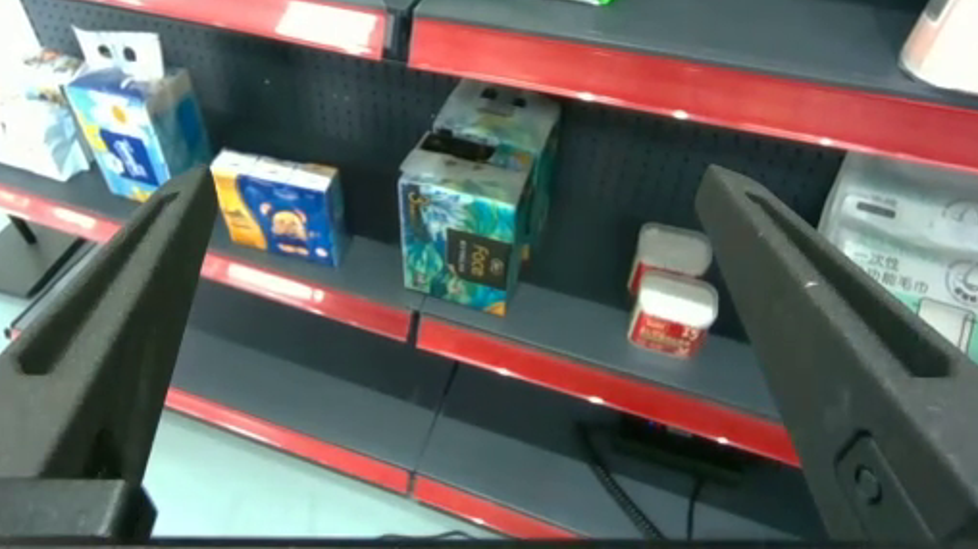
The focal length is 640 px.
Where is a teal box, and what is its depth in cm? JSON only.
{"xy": [137, 114], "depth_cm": 78.2}
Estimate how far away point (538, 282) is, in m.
0.81
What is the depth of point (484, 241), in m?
0.69
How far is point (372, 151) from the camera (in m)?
1.00
